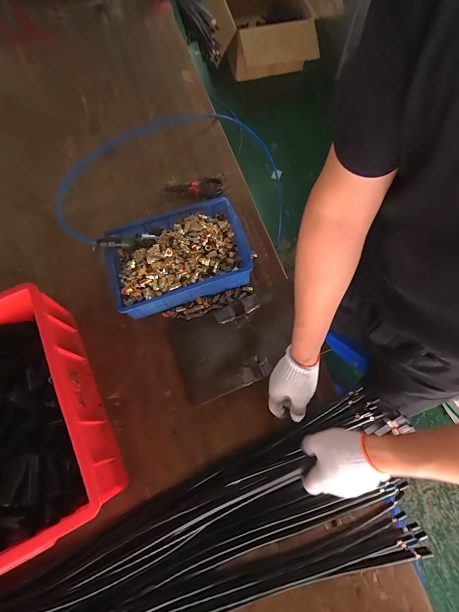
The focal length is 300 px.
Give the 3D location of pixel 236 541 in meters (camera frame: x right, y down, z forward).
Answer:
(0.011, 0.399, 0.501)

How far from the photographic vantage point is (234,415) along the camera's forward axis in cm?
59.7

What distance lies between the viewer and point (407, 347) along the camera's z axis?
0.566 m

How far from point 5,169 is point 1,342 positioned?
621 millimetres

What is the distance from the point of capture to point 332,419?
562 mm

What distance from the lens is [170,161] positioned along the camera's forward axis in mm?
858

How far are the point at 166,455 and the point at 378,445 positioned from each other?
1.255 feet

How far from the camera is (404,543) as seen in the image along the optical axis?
49.9cm

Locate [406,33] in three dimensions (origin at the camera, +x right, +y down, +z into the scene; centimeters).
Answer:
(12.5, -19.2, 20.9)

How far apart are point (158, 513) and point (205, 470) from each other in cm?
10.3

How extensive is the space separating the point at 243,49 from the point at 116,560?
7.919 feet

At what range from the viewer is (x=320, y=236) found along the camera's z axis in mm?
396

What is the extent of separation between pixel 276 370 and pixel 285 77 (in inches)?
91.77

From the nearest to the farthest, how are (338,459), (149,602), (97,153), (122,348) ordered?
(338,459) → (149,602) → (122,348) → (97,153)

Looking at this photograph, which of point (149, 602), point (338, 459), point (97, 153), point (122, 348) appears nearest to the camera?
point (338, 459)

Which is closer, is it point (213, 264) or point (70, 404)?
point (70, 404)

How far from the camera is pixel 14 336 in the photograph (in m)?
0.604

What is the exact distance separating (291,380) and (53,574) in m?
0.493

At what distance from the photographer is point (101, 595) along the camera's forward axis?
46.9cm

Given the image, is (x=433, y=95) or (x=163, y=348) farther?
(x=163, y=348)

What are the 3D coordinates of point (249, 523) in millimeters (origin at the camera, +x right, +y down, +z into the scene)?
(34, 377, 512)

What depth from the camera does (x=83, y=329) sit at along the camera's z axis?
687 millimetres

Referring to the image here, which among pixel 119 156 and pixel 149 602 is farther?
pixel 119 156
